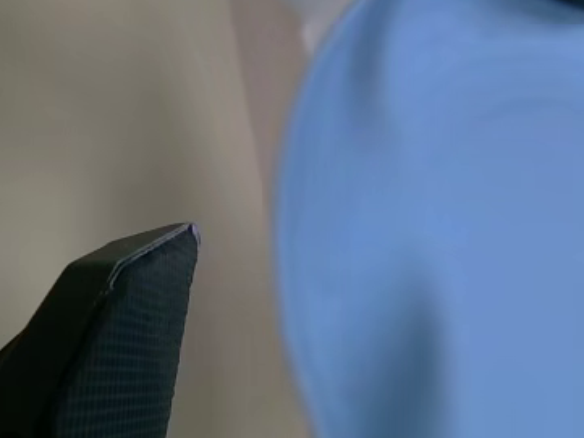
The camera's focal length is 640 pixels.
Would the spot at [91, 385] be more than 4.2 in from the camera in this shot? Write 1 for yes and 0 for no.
0

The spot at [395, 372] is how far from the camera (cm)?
13.0 cm

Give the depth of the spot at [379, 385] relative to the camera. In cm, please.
12.6 cm

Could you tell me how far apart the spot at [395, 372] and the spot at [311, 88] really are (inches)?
2.4 in

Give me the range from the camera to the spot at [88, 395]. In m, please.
0.067 m

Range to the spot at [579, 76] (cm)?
18.2 cm

